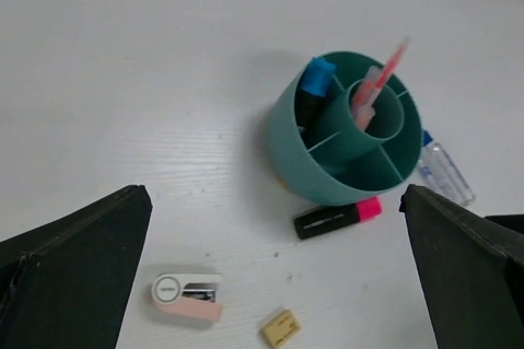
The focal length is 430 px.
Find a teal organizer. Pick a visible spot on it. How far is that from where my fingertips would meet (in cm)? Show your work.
Where the fingertips would meet: at (276, 195), depth ~ 14.9 cm
Teal organizer: at (345, 164), depth ~ 44.6 cm
Ahead = object depth - fingertip depth = 44.6 - 14.9 = 29.7 cm
Right of the fingertips ~ 6.0 cm
Down from the fingertips ~ 0.1 cm
Total distance = sqrt(ahead**2 + right**2 + down**2) = sqrt(29.7**2 + 6.0**2 + 0.1**2) = 30.3 cm
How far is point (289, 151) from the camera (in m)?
0.401
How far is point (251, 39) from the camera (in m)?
0.506
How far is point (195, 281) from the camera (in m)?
0.372
